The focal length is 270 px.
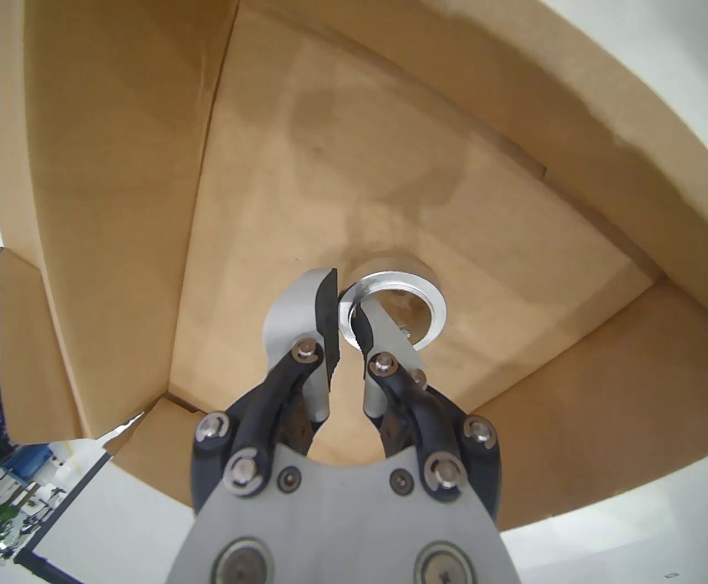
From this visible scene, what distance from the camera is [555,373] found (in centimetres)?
12.8

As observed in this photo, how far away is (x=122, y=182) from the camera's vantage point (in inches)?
4.00

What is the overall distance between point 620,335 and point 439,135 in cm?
11.6

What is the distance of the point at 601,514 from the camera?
0.649 feet

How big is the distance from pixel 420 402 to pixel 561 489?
0.090 m

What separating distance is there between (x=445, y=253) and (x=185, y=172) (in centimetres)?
12.7

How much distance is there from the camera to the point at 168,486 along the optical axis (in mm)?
208

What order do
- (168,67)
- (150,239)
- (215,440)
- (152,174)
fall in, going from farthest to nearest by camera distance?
(150,239) → (152,174) → (168,67) → (215,440)

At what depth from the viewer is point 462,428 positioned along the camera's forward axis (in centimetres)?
7.3

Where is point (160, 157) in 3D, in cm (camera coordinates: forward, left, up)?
(10.6, 7.7, 5.8)

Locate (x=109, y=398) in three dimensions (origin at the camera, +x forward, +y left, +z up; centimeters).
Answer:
(18.3, 17.2, -7.6)

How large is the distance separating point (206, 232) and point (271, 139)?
0.215ft

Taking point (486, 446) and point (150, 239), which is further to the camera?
point (150, 239)

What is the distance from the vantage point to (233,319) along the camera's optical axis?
17.7cm

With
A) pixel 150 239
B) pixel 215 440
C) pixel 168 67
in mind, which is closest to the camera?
pixel 215 440

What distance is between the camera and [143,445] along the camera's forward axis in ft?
0.709

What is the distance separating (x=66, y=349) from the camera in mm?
129

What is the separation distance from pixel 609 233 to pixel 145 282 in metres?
0.223

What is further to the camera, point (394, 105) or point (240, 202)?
point (240, 202)

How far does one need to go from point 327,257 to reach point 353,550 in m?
0.111

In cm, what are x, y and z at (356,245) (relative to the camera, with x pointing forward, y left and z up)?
(12.8, -0.6, 2.4)

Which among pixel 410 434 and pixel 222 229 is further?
pixel 222 229

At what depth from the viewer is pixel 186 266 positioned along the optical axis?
0.163 meters
